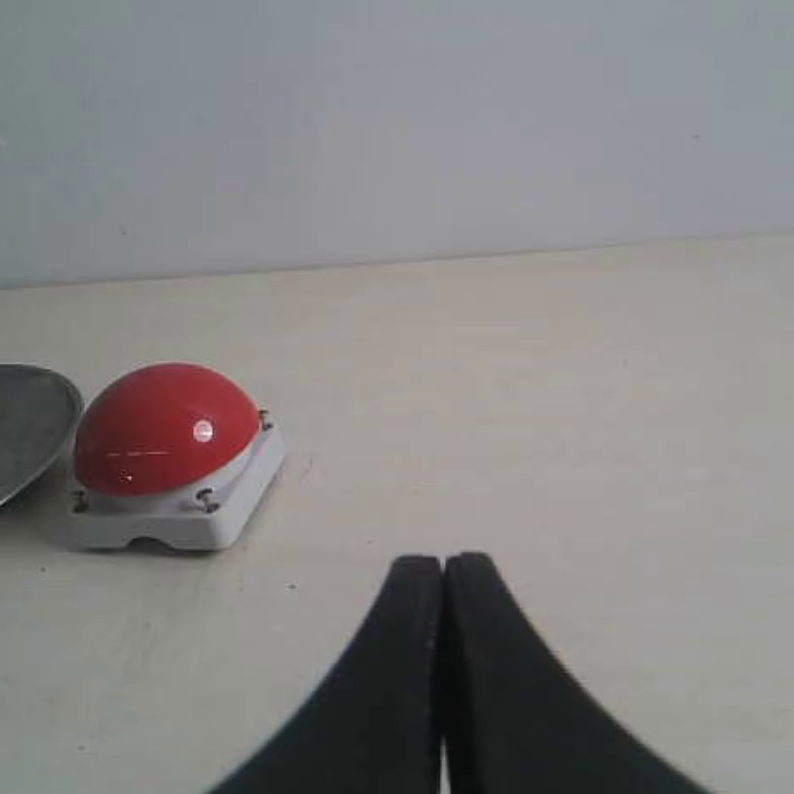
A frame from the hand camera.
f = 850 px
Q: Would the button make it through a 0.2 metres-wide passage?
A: Yes.
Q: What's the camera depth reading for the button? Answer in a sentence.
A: The camera depth at the button is 0.401 metres.
